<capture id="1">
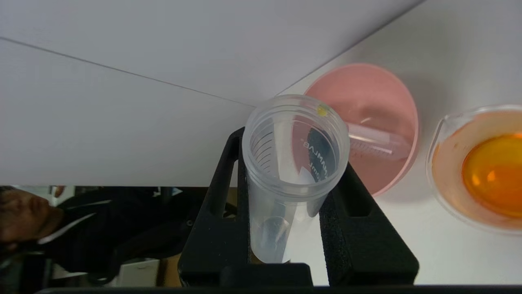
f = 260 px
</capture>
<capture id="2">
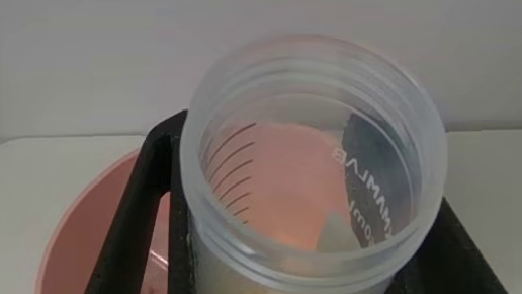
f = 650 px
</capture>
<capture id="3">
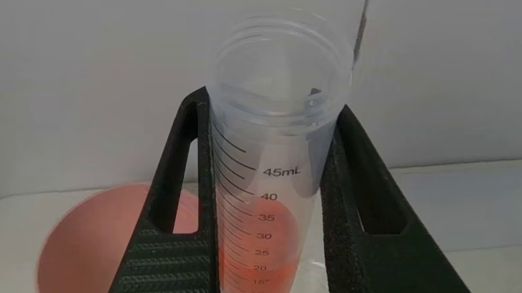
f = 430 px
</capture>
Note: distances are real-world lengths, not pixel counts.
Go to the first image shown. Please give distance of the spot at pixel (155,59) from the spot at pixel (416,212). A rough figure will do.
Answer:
That's roughly 0.36 m.
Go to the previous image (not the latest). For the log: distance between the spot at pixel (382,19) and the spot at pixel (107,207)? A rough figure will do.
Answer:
Straight line: 0.16 m.
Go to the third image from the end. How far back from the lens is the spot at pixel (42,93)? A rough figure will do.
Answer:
Maybe 0.34 m.
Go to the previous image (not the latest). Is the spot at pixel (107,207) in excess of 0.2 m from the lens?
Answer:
yep
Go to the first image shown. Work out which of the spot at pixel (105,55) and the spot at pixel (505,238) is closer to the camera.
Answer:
The spot at pixel (505,238), by the look of it.
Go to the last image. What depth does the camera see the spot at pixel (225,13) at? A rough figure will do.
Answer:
Depth: 0.36 m.
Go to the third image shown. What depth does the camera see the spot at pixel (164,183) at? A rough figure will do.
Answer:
Looks like 0.09 m.
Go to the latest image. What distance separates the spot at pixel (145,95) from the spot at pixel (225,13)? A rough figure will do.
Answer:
It's about 0.11 m.
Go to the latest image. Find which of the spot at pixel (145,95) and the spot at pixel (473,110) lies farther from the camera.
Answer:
The spot at pixel (473,110), it's more distant.
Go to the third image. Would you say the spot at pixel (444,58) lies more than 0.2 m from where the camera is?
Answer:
yep
